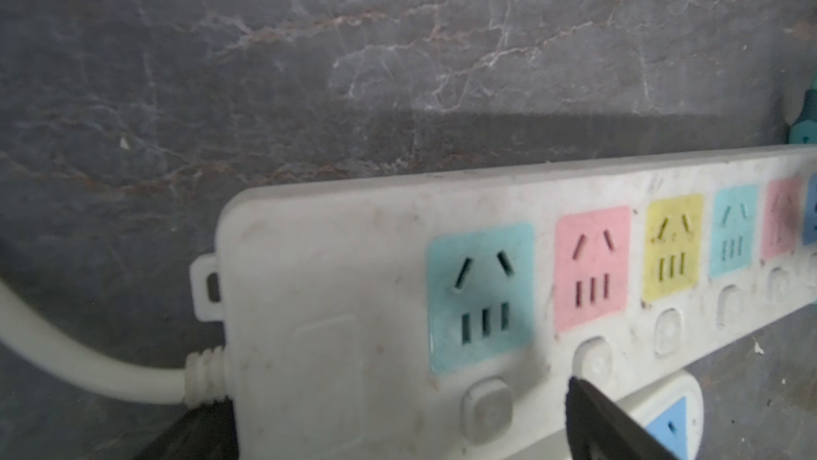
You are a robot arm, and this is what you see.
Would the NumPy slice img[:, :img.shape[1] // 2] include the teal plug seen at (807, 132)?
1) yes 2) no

2)

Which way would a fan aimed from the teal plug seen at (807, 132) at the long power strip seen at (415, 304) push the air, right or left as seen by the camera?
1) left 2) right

1)

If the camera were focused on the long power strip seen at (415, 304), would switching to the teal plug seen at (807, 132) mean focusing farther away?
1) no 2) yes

2)

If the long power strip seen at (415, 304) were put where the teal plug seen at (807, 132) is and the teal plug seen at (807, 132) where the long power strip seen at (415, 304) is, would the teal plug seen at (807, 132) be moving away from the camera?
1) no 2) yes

1)

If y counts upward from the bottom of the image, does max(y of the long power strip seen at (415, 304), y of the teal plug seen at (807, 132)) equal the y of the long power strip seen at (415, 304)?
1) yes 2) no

2)

